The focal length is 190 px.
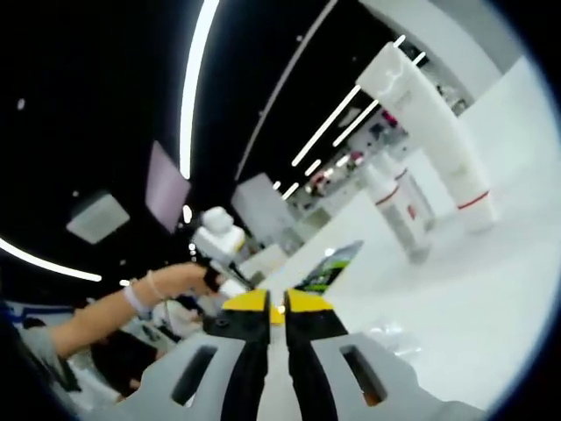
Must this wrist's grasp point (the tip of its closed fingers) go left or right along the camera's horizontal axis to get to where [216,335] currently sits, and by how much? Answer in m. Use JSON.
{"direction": "left", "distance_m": 0.035}

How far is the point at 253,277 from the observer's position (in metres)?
2.02

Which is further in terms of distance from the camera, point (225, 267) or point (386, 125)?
point (386, 125)

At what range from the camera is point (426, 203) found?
187 mm

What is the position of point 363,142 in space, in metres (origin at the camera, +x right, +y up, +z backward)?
(2.298, 1.820, -4.484)

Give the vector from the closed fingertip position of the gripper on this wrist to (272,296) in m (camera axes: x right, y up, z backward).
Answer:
(-0.028, -0.163, -0.307)

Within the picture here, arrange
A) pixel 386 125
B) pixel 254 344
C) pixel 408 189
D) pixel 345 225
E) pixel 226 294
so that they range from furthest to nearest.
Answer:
pixel 386 125 → pixel 345 225 → pixel 226 294 → pixel 408 189 → pixel 254 344

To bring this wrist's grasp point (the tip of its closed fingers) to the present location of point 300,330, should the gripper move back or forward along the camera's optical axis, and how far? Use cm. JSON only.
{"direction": "back", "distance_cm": 6.0}

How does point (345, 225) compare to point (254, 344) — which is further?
point (345, 225)

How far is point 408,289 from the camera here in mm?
134

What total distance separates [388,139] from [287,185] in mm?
3064

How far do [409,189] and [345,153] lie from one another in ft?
16.61

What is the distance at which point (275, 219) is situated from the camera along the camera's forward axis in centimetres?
454.7

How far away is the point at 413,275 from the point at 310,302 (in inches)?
5.29

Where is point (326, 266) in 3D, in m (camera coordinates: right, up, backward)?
(0.100, -0.119, -0.369)

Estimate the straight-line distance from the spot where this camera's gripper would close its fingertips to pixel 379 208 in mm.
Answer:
117

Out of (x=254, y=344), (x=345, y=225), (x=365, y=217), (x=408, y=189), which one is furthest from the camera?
(x=345, y=225)

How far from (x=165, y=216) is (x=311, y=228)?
254.2 cm

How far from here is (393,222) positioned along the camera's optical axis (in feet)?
0.54

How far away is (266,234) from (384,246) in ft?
14.00

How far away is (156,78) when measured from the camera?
1295mm

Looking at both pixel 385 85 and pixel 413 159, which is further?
pixel 413 159

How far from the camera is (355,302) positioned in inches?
7.30

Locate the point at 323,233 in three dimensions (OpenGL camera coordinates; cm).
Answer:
(17.8, -9.6, -71.9)

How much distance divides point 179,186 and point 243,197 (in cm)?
390.1

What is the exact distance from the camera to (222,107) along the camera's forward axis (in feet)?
8.23

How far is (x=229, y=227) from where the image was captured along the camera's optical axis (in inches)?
10.83
